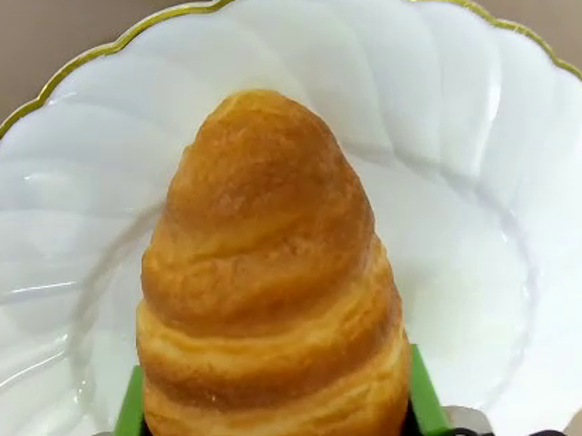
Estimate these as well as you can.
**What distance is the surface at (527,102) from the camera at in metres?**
approximately 0.112 m

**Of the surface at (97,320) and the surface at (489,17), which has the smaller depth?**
the surface at (489,17)

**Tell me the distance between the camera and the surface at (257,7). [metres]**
approximately 0.094 m

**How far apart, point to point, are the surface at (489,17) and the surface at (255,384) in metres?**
approximately 0.093 m

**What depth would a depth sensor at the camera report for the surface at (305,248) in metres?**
approximately 0.092 m

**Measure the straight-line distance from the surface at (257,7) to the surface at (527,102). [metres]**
approximately 0.066 m

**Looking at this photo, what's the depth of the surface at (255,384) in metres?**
approximately 0.096 m

